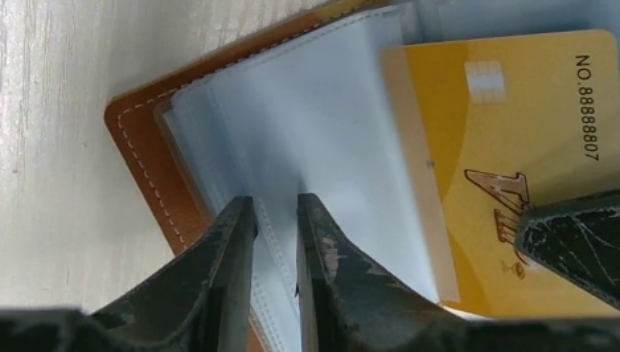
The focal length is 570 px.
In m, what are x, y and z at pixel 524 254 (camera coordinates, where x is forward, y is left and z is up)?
(0.141, -0.051, -0.019)

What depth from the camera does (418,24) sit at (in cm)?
13.7

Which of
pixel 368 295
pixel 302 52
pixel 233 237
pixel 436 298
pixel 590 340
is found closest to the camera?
pixel 590 340

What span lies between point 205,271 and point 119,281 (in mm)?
64

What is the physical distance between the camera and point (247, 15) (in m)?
0.133

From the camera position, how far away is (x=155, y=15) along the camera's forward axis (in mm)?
126

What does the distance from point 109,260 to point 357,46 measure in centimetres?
8.2

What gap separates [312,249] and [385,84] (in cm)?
5.3

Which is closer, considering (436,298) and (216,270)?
(216,270)

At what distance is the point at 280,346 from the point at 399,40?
8.9 cm

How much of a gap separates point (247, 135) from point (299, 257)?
34 millimetres

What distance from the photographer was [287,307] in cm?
15.9

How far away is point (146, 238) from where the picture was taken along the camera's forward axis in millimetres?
146

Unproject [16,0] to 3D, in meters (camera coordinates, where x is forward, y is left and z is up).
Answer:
(0.115, 0.062, 0.037)

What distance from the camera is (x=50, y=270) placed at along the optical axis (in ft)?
0.461

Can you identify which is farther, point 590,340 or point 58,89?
point 58,89

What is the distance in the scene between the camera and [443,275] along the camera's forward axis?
166 millimetres

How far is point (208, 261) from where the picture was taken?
0.098m

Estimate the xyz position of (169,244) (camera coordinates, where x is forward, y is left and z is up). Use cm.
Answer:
(14.7, 3.6, -1.7)

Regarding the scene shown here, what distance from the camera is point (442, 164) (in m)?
0.147

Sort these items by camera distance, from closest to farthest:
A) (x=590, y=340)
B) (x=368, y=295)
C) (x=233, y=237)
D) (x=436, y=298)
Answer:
(x=590, y=340), (x=368, y=295), (x=233, y=237), (x=436, y=298)

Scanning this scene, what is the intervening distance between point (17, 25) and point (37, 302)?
69 millimetres
